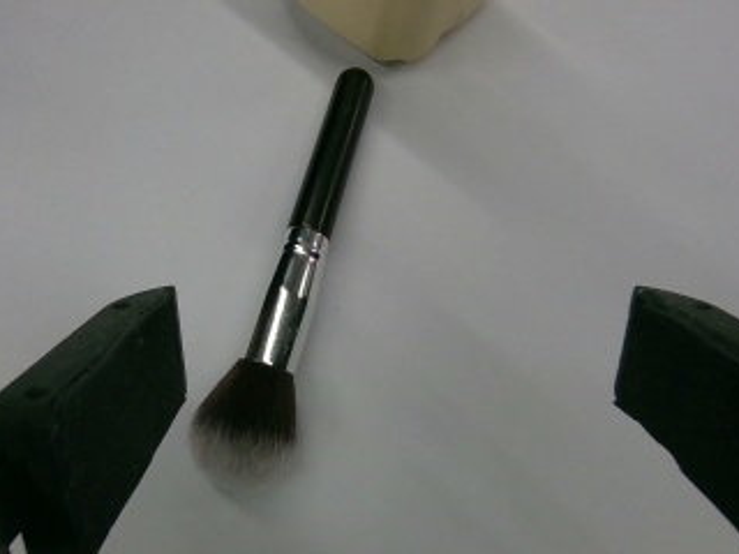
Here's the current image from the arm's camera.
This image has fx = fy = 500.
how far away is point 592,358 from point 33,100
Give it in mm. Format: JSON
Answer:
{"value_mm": 248}
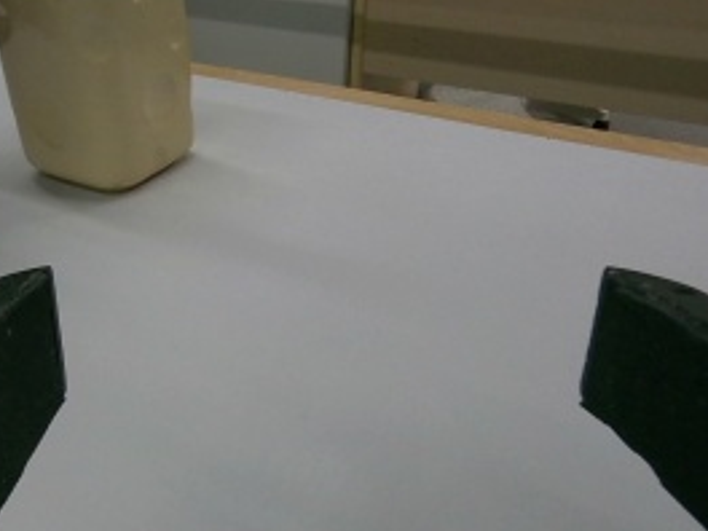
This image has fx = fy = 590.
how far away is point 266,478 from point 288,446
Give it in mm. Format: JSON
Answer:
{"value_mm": 13}
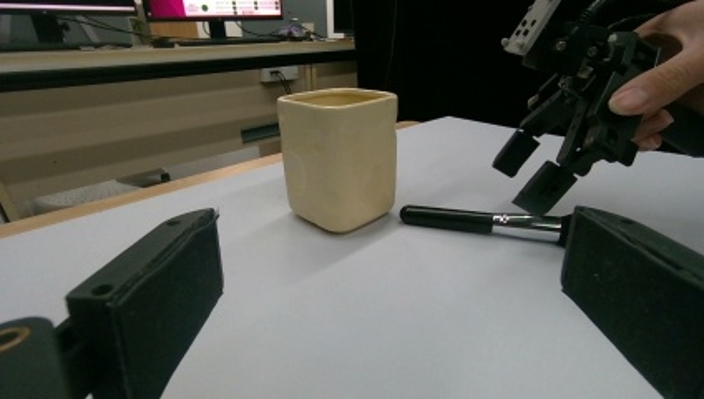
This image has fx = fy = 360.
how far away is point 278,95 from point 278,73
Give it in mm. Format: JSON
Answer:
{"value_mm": 98}
